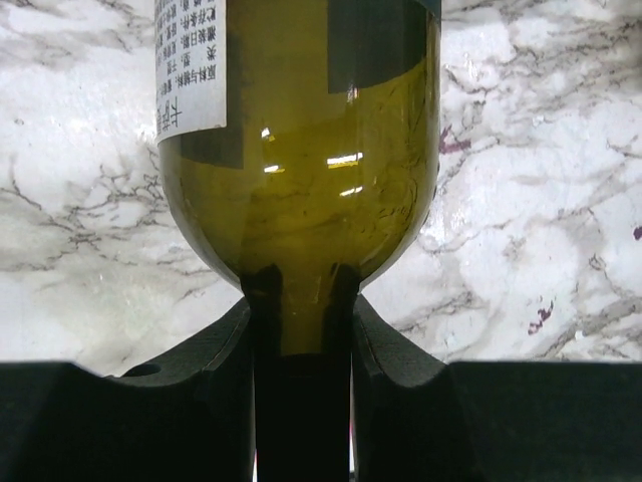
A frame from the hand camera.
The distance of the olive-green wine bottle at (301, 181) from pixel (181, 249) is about 14.3 centimeters.
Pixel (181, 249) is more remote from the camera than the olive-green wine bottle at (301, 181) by 12.3 centimeters.
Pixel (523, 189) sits 23.0 centimeters from the camera.
